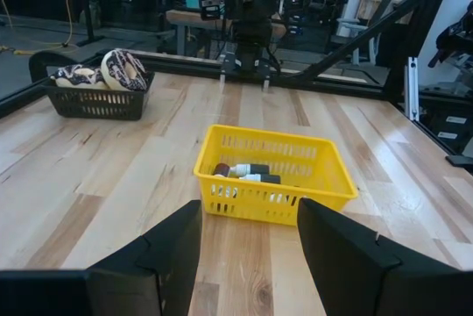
Prompt: What distance along the pointing axis separates the jaws from the dark basket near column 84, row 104?
Response: 13.9in

Prompt: What distance along the pointing axis separates the jaws from the doughnut near column 123, row 71?
Response: 14.9in

Prompt: What left/right and up/down correction puts the doughnut near column 123, row 71 dead ahead of the jaws?
Response: left: 7.0in, then up: 1.4in

Prompt: For alignment with the dark basket, what lateral step should the arm take?
Response: left: 9.4in

